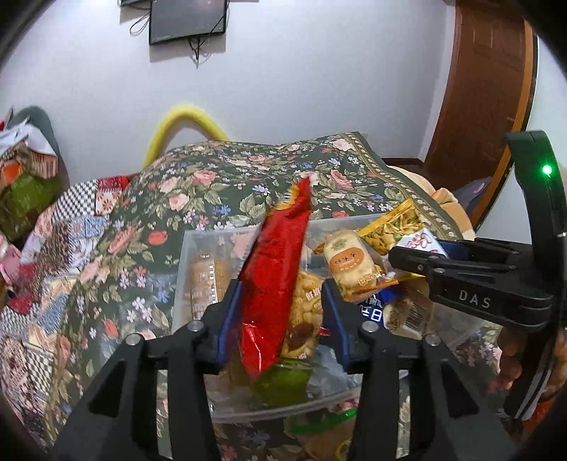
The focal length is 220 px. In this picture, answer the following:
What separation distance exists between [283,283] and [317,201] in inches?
10.23

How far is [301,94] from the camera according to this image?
115.9cm

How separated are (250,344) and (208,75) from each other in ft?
4.127

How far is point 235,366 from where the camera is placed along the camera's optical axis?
0.414ft

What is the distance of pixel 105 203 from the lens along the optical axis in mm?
538

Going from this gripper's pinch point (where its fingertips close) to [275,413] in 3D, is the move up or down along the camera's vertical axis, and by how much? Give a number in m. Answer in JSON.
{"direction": "down", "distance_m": 0.069}

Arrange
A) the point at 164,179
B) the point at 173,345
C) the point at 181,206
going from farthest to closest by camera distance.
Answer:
the point at 164,179
the point at 181,206
the point at 173,345

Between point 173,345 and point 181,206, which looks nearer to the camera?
point 173,345

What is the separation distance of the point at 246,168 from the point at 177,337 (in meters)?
0.403

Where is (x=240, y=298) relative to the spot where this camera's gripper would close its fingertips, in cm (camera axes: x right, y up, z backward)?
(-2.1, 0.0, 2.8)

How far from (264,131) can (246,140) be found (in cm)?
12.6

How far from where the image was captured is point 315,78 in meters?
1.106

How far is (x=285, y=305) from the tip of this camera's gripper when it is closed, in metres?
0.019

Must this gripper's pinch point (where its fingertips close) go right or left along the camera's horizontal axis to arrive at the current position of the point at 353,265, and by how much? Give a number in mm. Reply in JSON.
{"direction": "right", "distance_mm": 53}

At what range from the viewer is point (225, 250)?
7.82 inches

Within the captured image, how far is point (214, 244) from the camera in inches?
7.59

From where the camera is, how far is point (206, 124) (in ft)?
3.578

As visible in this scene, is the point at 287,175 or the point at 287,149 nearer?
the point at 287,175

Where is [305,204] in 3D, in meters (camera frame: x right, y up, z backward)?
(0.013, 0.014, -0.125)

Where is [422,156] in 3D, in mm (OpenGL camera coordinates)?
(1422, 741, -1818)

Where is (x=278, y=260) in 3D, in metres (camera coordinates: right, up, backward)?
(-0.003, -0.017, -0.117)

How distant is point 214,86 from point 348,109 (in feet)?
2.996

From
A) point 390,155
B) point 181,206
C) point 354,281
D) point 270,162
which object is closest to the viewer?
point 354,281

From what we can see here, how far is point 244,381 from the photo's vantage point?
0.123 meters

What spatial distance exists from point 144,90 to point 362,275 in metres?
1.307

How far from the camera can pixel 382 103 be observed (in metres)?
1.353

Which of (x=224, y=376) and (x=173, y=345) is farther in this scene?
(x=224, y=376)
